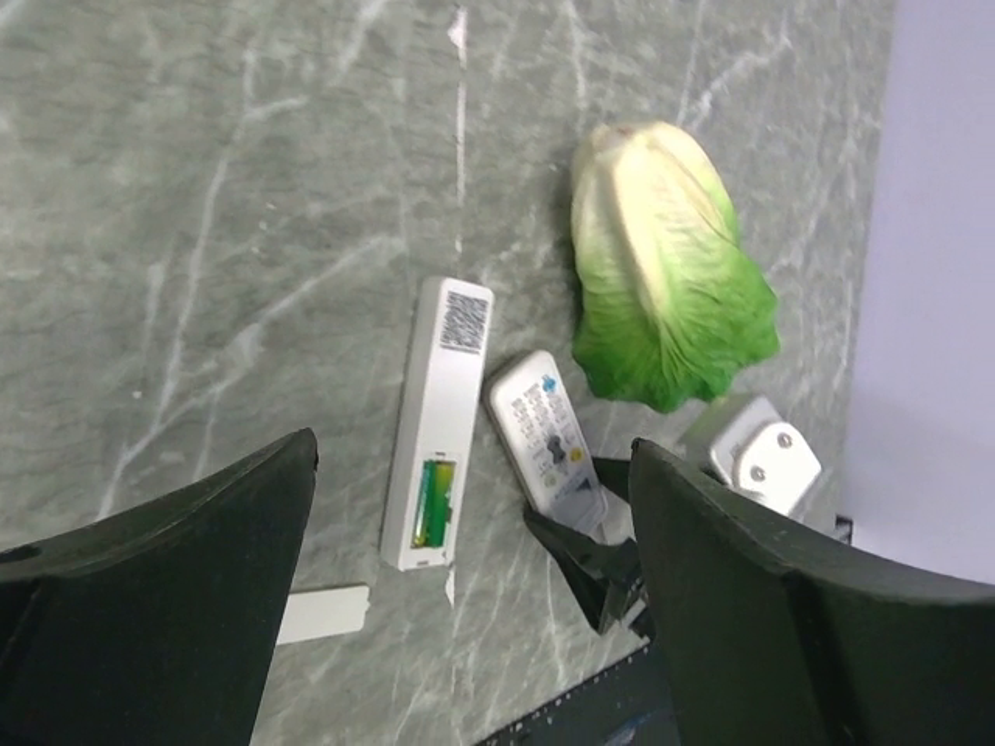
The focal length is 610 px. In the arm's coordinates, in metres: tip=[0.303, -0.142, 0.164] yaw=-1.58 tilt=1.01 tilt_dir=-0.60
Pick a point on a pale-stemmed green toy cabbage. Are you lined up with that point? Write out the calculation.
Pale-stemmed green toy cabbage: at (678, 317)
Going straight down, the gripper lands at: (250, 386)
Error right in the picture ~ 0.211 m
Error up in the picture ~ 0.031 m
Picture right, in the arm's axes = (cos(yaw), sin(yaw)) = (cos(-1.58), sin(-1.58)) = (-0.009, -1.000)
Picture up, in the arm's axes = (-sin(yaw), cos(yaw)) = (1.000, -0.009)
Move = error right * picture right + error up * picture up = 0.211 * (-0.009, -1.000) + 0.031 * (1.000, -0.009) = (0.029, -0.211) m
Target = tip + move = (0.303, -0.142) + (0.029, -0.211) = (0.332, -0.353) m
Length of the move = sqrt(0.029**2 + (-0.211)**2) = 0.213 m
Lined up (within 0.02 m)? 0.213 >= 0.02, so no
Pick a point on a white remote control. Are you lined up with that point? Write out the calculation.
White remote control: at (530, 403)
Going straight down, the gripper lands at: (250, 386)
Error right in the picture ~ 0.149 m
Error up in the picture ~ -0.019 m
Picture right, in the arm's axes = (cos(yaw), sin(yaw)) = (cos(-1.58), sin(-1.58)) = (-0.009, -1.000)
Picture up, in the arm's axes = (-sin(yaw), cos(yaw)) = (1.000, -0.009)
Move = error right * picture right + error up * picture up = 0.149 * (-0.009, -1.000) + (-0.019) * (1.000, -0.009) = (-0.020, -0.149) m
Target = tip + move = (0.303, -0.142) + (-0.020, -0.149) = (0.283, -0.291) m
Length of the move = sqrt((-0.020)**2 + (-0.149)**2) = 0.150 m
Lined up (within 0.02 m)? 0.150 >= 0.02, so no
